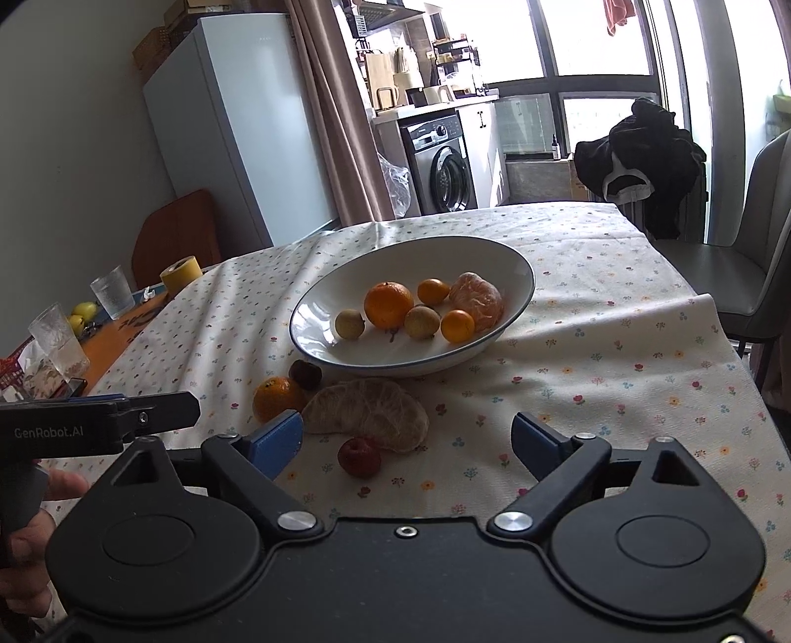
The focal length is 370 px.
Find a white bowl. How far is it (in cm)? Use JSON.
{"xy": [514, 262], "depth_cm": 31.0}
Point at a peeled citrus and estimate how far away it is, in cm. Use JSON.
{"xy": [477, 300], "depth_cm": 28.9}
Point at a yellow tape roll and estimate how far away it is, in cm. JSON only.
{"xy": [182, 273], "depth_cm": 58.2}
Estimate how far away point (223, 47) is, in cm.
78.2
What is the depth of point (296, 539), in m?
0.05
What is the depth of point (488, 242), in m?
0.35
